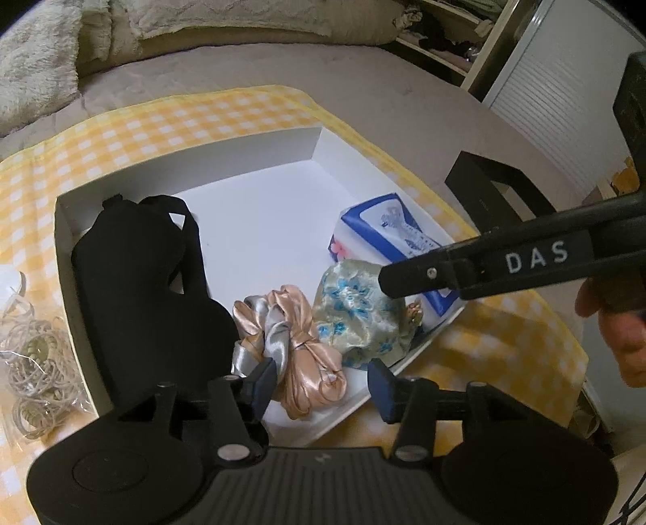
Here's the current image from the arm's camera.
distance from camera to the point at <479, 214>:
397 millimetres
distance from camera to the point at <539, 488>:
39 millimetres
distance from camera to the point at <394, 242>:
231 millimetres
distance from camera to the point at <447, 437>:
209 millimetres
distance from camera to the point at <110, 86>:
389 millimetres
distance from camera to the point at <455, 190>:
437 millimetres
